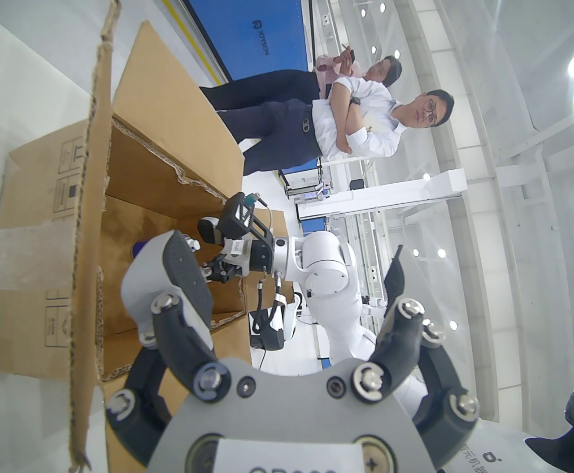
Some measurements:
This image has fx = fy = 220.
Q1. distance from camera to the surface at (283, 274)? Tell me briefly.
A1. The depth is 36 cm.

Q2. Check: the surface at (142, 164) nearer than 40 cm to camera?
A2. yes

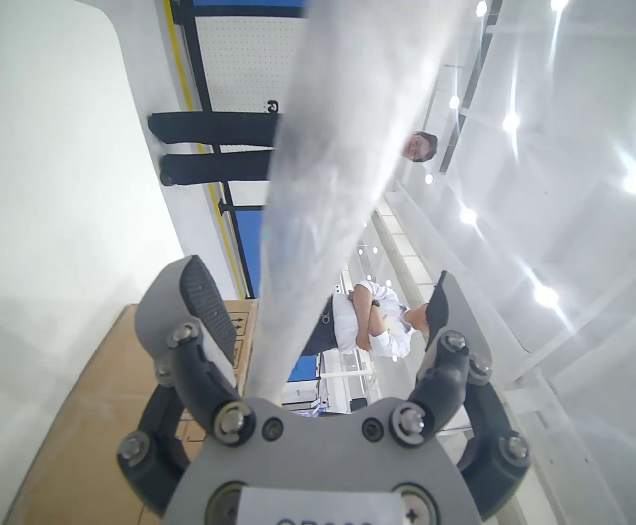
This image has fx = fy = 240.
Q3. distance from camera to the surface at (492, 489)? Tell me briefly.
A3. The depth is 5 cm.

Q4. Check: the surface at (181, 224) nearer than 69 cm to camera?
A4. no

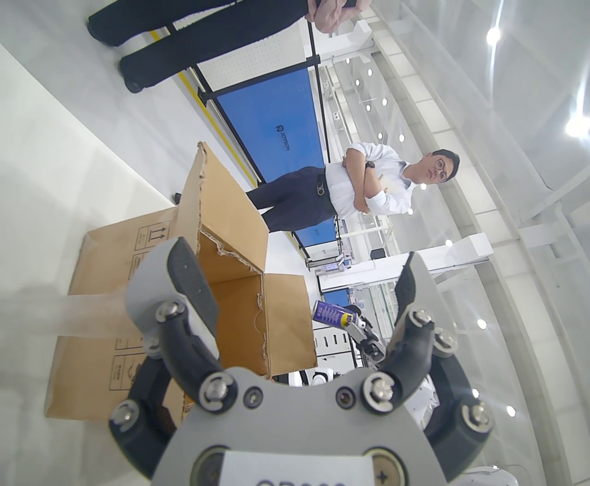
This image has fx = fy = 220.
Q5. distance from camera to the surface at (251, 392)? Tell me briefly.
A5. The depth is 6 cm.

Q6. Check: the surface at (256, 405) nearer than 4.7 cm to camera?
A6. no

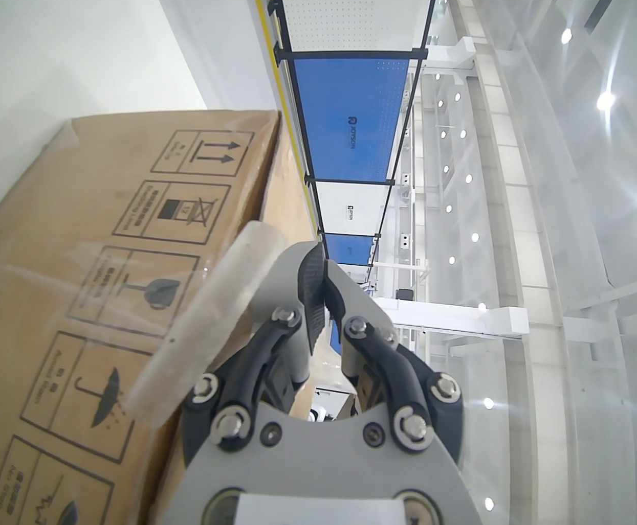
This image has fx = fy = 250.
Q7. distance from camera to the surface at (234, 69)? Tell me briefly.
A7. The depth is 140 cm.

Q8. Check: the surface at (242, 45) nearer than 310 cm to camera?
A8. yes

